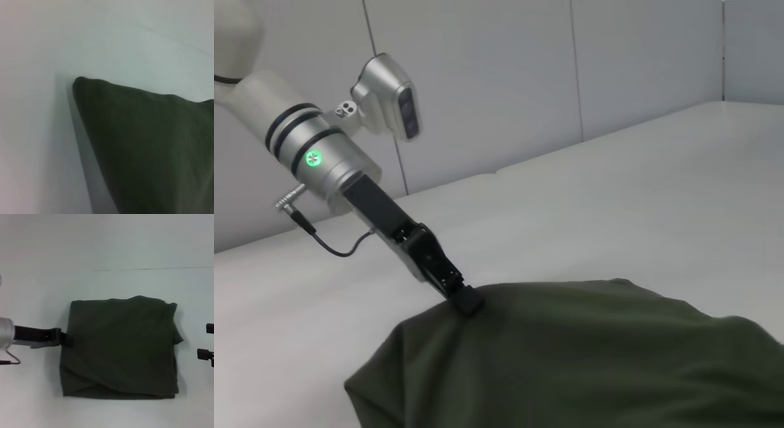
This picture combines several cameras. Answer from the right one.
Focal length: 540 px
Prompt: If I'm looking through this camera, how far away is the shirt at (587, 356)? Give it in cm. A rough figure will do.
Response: It's 44 centimetres away.

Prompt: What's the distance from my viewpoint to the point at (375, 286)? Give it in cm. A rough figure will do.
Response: The point at (375, 286) sits about 63 centimetres away.

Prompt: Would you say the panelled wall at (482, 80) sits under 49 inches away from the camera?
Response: Yes

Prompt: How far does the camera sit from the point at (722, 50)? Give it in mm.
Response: Approximately 1217 millimetres.

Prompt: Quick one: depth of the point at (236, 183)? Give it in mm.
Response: Estimated at 820 millimetres.

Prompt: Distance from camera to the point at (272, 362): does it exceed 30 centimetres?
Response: Yes

